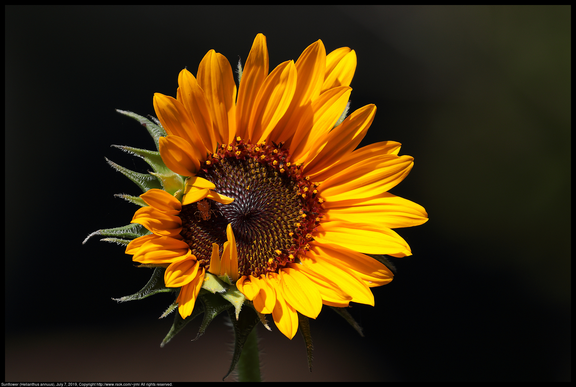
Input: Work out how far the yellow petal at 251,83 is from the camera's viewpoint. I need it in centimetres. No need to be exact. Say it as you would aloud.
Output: nineteen centimetres
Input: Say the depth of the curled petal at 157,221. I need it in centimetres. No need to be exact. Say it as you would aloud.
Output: eighteen centimetres
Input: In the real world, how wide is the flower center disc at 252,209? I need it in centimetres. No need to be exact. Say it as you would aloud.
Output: five centimetres
